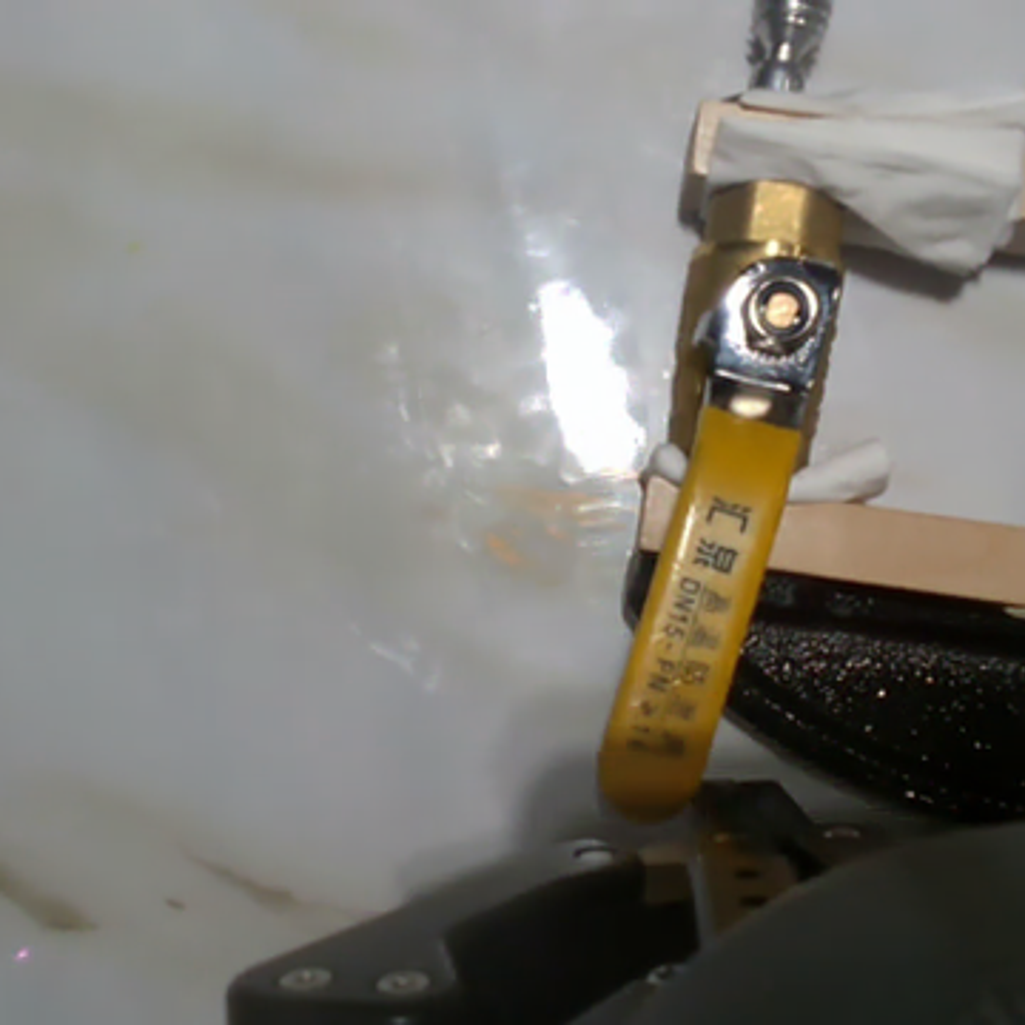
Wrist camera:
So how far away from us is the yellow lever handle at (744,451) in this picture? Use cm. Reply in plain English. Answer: In this image, the depth of the yellow lever handle at (744,451) is roughly 21.1 centimeters.
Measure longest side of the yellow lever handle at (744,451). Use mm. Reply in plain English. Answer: A ruler laid along the yellow lever handle at (744,451) would read about 68 millimeters.
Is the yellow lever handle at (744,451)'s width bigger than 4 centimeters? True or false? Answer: false
